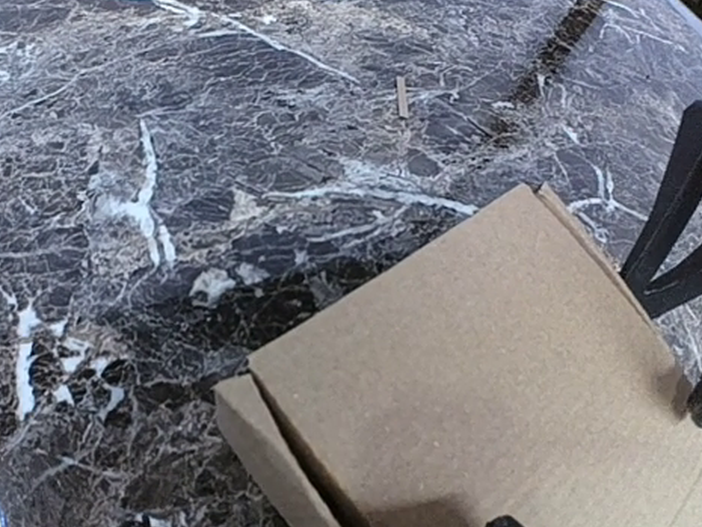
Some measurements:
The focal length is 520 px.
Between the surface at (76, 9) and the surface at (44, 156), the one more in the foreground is the surface at (44, 156).
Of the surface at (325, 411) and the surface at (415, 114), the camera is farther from the surface at (415, 114).
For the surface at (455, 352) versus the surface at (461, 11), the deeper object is the surface at (461, 11).
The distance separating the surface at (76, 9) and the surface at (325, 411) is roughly 249 mm.
